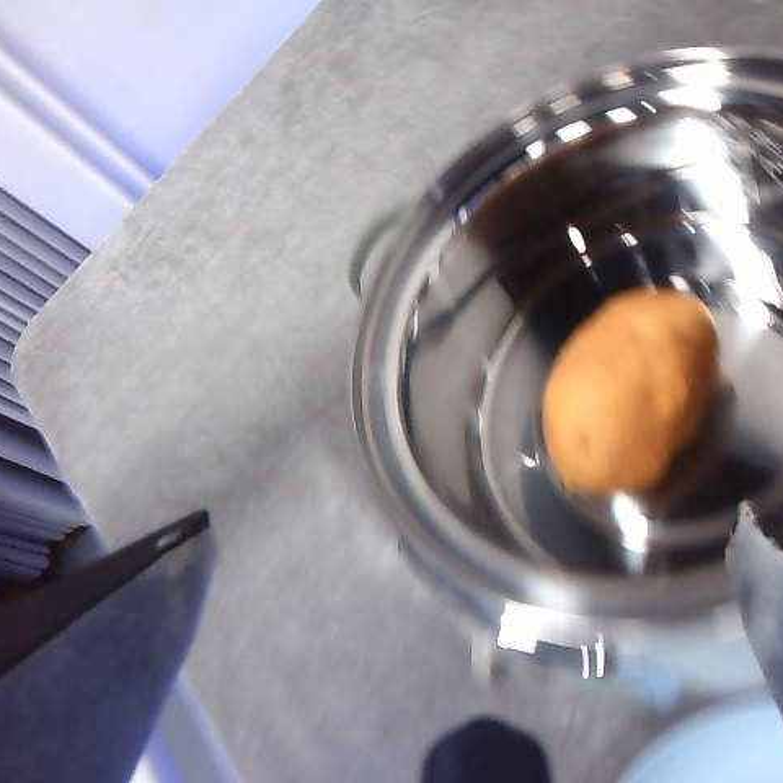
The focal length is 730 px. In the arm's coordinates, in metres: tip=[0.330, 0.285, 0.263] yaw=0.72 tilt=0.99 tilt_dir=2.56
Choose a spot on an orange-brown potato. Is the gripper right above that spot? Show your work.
Orange-brown potato: pixel (628, 393)
Going straight down, the gripper lands at: (673, 723)
Gap right in the image ≈ 0.013 m, ignoring height (the point only appears left of the landing spot because of the viewpoint)
Gap up in the image ≈ 0.104 m
Image right, in the arm's axes = (cos(yaw), sin(yaw)) = (cos(0.72), sin(0.72)) = (0.752, 0.659)
Image up, in the arm's axes = (-sin(yaw), cos(yaw)) = (-0.659, 0.752)
Move = gap right × image right + gap up × image up = 0.013 × (0.752, 0.659) + 0.104 × (-0.659, 0.752) = (-0.059, 0.087) m
New position = tip + move = (0.330, 0.285) + (-0.059, 0.087) = (0.271, 0.372) m
Length of the move = √((-0.059)² + 0.087²) = 0.105 m
Lined up (within 0.02 m)? 0.105 ≥ 0.02, so no
